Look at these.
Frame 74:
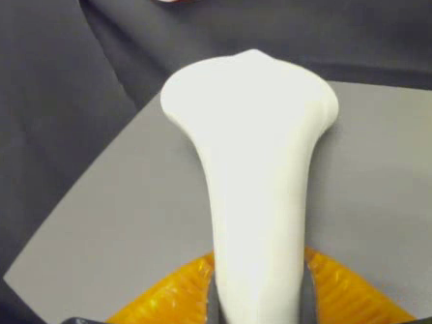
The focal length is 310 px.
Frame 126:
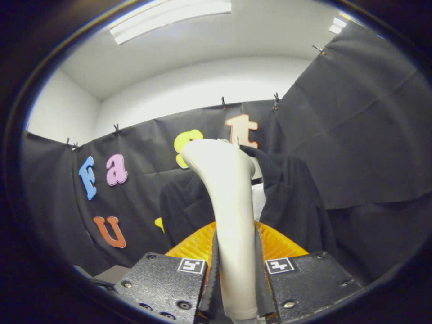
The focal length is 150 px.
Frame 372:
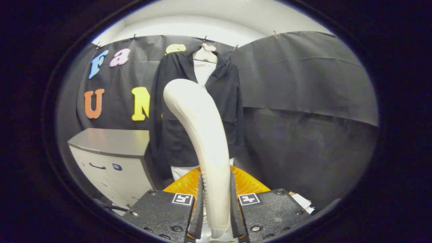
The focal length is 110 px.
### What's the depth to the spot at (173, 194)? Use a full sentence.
From where the picture was taken, the spot at (173, 194) is about 0.061 m away.

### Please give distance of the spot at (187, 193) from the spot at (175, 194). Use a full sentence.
The distance of the spot at (187, 193) from the spot at (175, 194) is about 0.014 m.

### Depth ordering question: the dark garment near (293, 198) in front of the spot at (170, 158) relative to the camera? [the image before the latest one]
Yes.

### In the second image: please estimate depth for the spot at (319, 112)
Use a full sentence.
The spot at (319, 112) has a depth from the camera of 0.485 m.

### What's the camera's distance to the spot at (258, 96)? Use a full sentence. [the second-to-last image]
Judging by eye, the spot at (258, 96) is 1.035 m from the camera.

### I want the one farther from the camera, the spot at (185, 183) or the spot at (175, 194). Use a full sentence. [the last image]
Comparing how far the spot at (185, 183) and the spot at (175, 194) are from the camera, the farther is the spot at (185, 183).

